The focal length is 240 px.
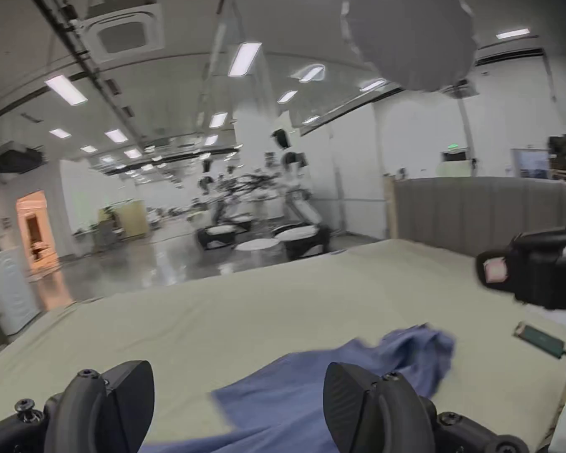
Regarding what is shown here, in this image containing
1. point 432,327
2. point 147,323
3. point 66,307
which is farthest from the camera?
point 66,307

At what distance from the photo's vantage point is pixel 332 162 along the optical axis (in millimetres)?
3801

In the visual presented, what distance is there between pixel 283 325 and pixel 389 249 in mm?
833

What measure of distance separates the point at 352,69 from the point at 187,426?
1009.1 centimetres

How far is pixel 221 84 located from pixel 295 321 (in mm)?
7997

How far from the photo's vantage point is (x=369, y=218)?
3.24 meters

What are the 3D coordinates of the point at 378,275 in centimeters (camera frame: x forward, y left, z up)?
(84.6, -36.6, -17.3)

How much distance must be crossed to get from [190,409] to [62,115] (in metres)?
9.78

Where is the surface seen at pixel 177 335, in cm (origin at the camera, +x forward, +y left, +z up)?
(55.3, 28.2, -29.4)

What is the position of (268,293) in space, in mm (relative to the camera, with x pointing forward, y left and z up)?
(801, 48, -233)

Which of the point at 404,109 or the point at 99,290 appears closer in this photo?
the point at 99,290

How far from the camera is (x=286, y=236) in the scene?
9.068ft

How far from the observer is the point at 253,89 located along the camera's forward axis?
6.09m

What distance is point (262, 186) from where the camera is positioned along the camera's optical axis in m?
3.04

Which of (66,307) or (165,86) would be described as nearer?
(66,307)

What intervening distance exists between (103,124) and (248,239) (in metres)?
7.04

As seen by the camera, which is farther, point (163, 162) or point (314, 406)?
point (163, 162)

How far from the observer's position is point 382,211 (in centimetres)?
296.2

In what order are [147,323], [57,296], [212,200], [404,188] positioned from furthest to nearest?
[212,200] > [57,296] > [404,188] > [147,323]

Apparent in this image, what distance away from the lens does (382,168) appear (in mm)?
2792

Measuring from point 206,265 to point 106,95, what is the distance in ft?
15.04

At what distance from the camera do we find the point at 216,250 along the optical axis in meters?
3.96

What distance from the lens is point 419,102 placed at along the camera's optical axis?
6153mm
